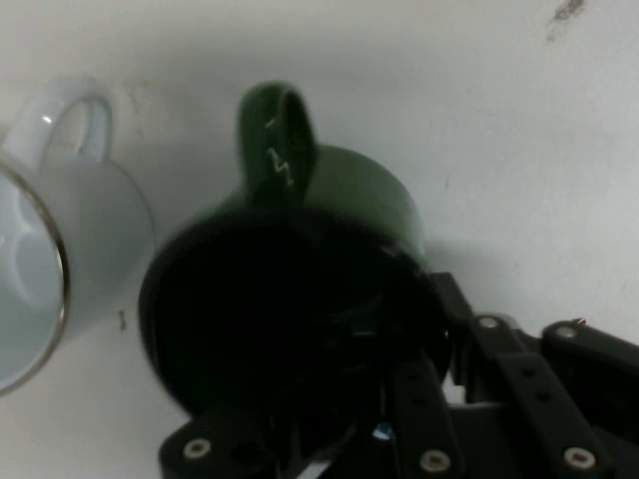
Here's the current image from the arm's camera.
Estimate the real-world distance between the white mug near (59, 239) and the spot at pixel (146, 449). Give it in millimeters. Reply in plain English. The actual distance between the white mug near (59, 239) and the spot at pixel (146, 449) is close to 130 millimeters.
Which of the spot at pixel (558, 197) and the white mug near (59, 239) is the camera farther from? Reply in plain English. Looking at the spot at pixel (558, 197) and the white mug near (59, 239), the one further back is the spot at pixel (558, 197).
How much distance separates the camera from the spot at pixel (100, 228)? Give it in millimeters. Reply in plain English. From the lens, the spot at pixel (100, 228) is about 206 millimeters away.
For this image, determine the depth of the spot at pixel (491, 337). Give it in millimeters. Reply in plain English. The range from the camera to the spot at pixel (491, 337) is 141 millimeters.
depth of the spot at pixel (480, 115)
Give it in millimeters. Reply in plain English. Looking through the camera, the spot at pixel (480, 115) is about 224 millimeters away.
What is the true 3D distance from the spot at pixel (100, 228) to the spot at pixel (558, 197)? Give it in millimeters. Reply in plain English. In the real scene, the spot at pixel (100, 228) and the spot at pixel (558, 197) are separated by 164 millimeters, point to point.
Is the spot at pixel (146, 449) or the spot at pixel (577, 22) the nearer one? Reply in plain English. Out of the spot at pixel (146, 449) and the spot at pixel (577, 22), closest to the camera is the spot at pixel (577, 22).
